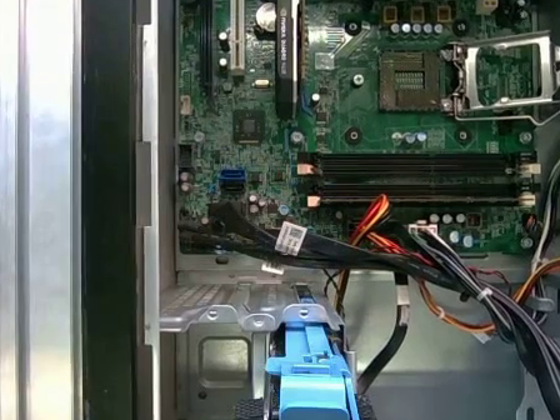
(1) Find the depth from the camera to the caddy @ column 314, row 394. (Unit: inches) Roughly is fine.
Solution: 5in.
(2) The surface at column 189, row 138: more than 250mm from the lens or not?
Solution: Yes.
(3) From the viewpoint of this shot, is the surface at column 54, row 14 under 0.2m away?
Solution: No.
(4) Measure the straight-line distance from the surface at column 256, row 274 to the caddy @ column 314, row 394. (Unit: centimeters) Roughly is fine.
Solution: 23cm.
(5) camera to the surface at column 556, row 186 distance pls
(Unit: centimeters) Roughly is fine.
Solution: 34cm.
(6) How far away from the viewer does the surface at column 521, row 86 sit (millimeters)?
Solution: 340mm.
